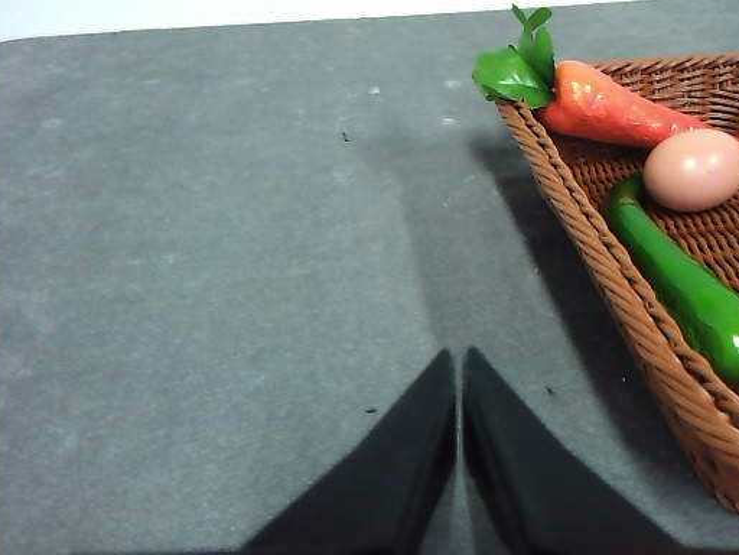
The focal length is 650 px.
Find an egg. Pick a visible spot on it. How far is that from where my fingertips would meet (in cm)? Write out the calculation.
Where the fingertips would meet: pixel (465, 366), depth ≈ 12.3 cm
Egg: pixel (694, 171), depth ≈ 35.2 cm
Ahead = object depth − fingertip depth = 35.2 − 12.3 = 22.9 cm
Right of the fingertips ≈ 12.5 cm
Down from the fingertips ≈ -5.0 cm
Total distance = √(ahead² + right² + down²) = √(22.9² + 12.5² + (-5.0)²) = 26.6 cm
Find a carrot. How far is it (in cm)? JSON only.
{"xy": [579, 100], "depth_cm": 37.6}
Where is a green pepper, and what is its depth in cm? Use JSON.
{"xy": [719, 323], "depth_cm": 26.0}
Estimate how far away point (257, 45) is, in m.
0.670
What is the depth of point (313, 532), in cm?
6.9
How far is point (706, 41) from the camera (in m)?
0.656
